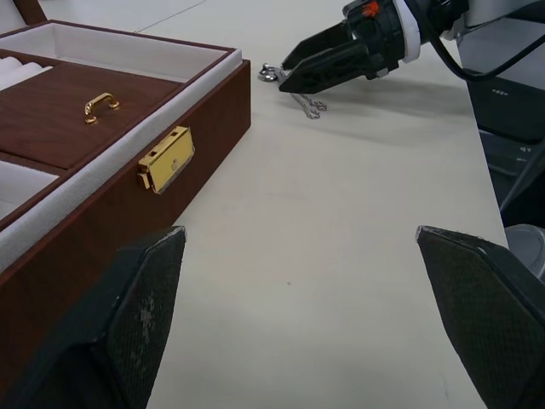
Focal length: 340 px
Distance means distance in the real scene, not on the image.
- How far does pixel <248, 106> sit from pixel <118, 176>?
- 5.4 in
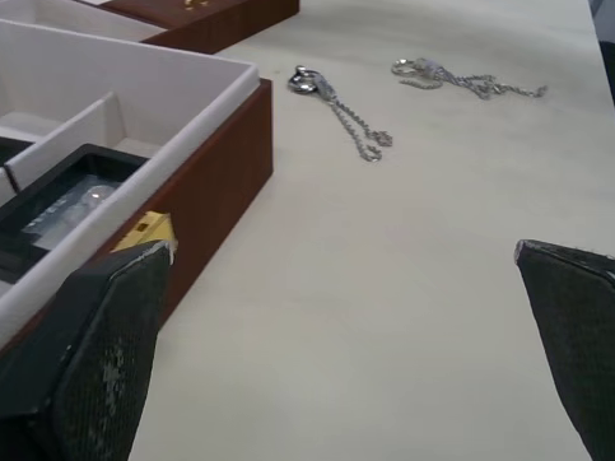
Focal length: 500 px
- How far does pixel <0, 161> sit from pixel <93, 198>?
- 1.9 in
